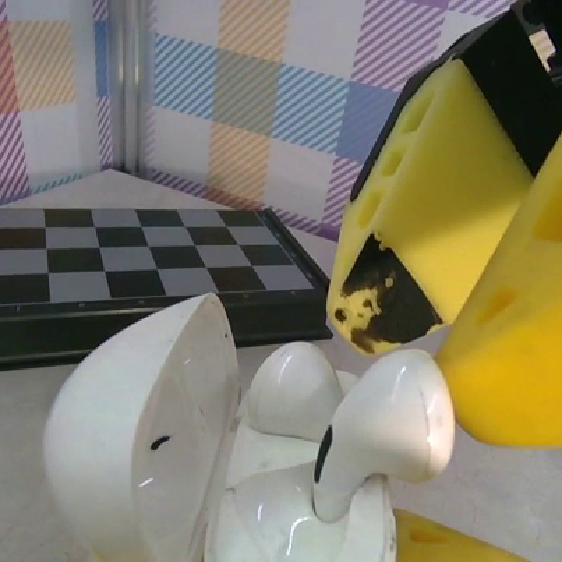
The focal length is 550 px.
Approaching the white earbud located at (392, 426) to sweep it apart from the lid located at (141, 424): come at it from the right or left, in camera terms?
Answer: Left
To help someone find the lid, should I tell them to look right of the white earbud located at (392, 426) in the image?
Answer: No
